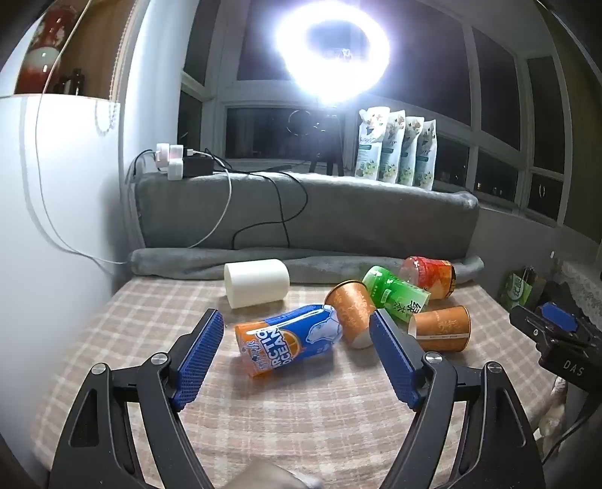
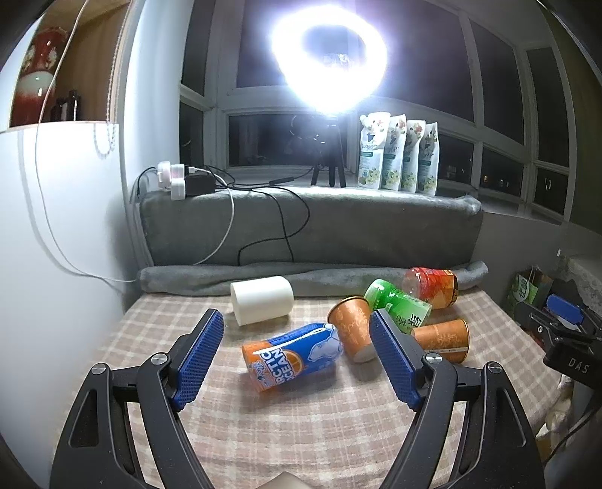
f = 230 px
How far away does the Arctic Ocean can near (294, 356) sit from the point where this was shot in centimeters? 25.3 centimetres or so.
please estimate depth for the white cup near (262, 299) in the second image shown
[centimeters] The depth is 35.8 centimetres.
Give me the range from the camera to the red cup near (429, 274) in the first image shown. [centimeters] About 36.0 centimetres from the camera.
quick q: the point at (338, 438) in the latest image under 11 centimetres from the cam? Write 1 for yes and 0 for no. 0
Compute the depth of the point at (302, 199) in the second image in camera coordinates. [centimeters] That's 43.7 centimetres.
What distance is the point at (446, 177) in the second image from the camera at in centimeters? Close to 117.5 centimetres.
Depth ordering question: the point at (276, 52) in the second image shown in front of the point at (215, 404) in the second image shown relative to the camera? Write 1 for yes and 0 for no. 0
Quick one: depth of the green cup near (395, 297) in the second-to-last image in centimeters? 33.8 centimetres or so.
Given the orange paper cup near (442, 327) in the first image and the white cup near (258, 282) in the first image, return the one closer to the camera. The orange paper cup is nearer.
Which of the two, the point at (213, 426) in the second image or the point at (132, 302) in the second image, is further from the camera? The point at (132, 302) in the second image is deeper.
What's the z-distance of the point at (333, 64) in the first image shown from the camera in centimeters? Looks like 41.6 centimetres.
